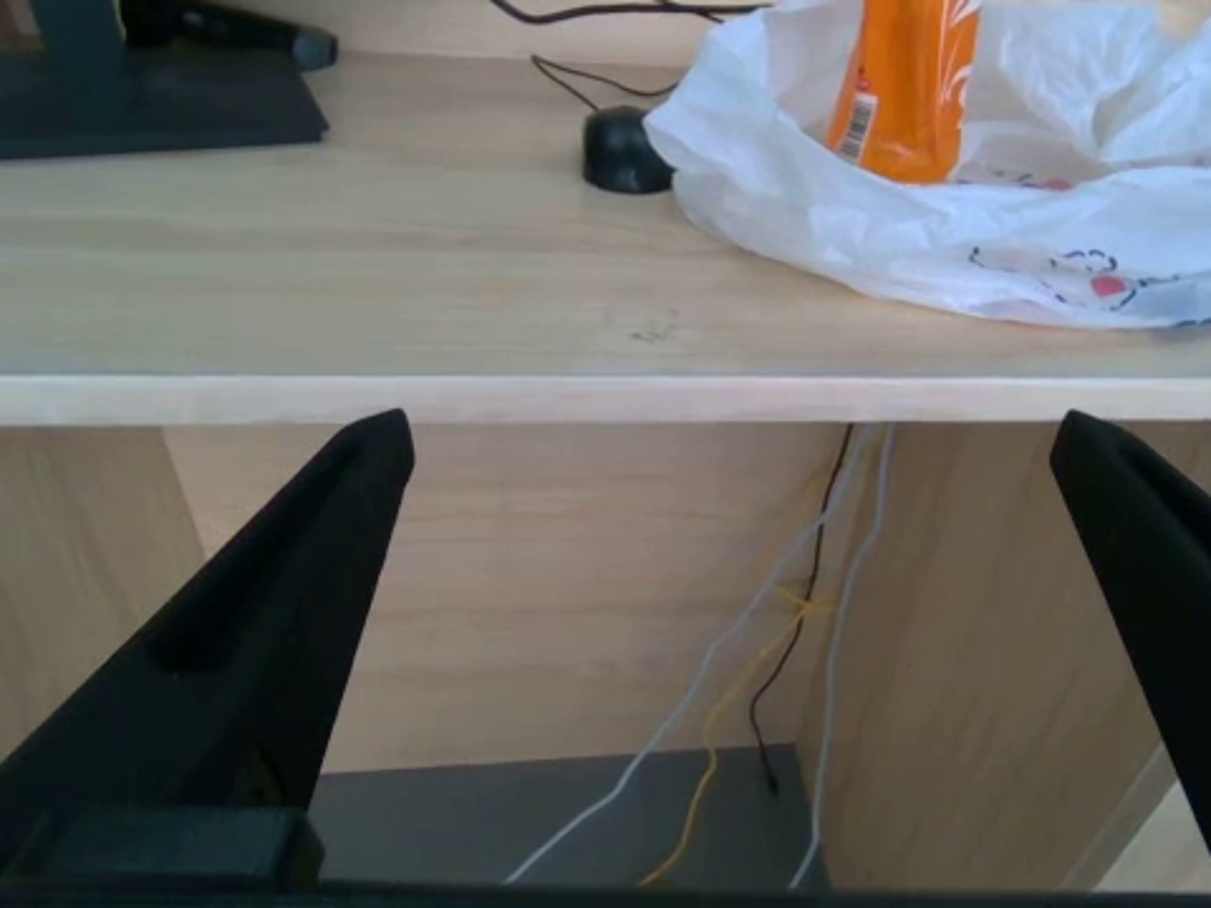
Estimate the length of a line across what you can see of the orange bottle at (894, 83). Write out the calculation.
True size ≈ 5.6 cm
Endpoints: (850, 77), (964, 95)
Apparent size = sqrt((964 - 850)^2 + (95 - 77)^2) = 115 px
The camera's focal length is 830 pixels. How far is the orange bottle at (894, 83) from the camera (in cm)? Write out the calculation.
Distance from the camera = focal length * true size / apparent size = 830 * 5.6 / 115 = 40.4 cm
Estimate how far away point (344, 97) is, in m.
0.53
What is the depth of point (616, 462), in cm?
88.6
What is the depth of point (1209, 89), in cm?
39.8
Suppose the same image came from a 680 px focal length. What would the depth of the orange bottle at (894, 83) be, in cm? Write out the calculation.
Distance from the camera = focal length * true size / apparent size = 680 * 5.6 / 115 = 33.1 cm
